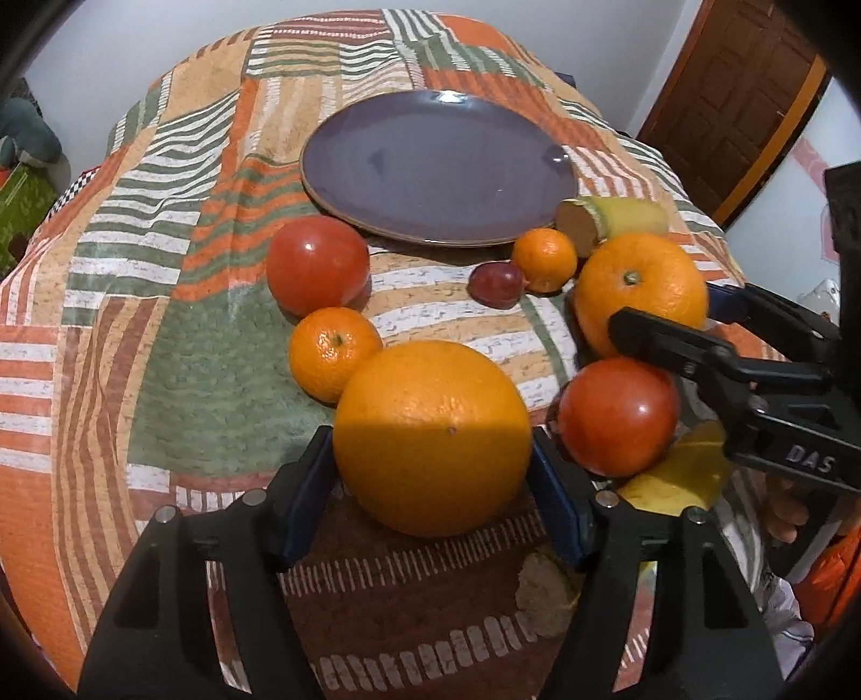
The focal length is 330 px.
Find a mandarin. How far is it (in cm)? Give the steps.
Position in the image: (335, 354)
Opposite edges: (298, 385), (360, 312)
Size in pixels = √((360 - 298)² + (385 - 312)²) = 96 px
Real size ≈ 3.6 cm
Depth = focal length × real size / size in pixels = 330 × 3.6 / 96 = 12.4 cm
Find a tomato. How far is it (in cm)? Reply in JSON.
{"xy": [317, 265], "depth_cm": 12.4}
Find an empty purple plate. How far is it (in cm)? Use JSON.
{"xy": [438, 163], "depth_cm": 20.8}
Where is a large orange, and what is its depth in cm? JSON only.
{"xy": [431, 438], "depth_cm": 8.3}
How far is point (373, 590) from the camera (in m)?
0.09
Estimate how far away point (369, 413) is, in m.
0.09
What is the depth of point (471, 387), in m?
0.09
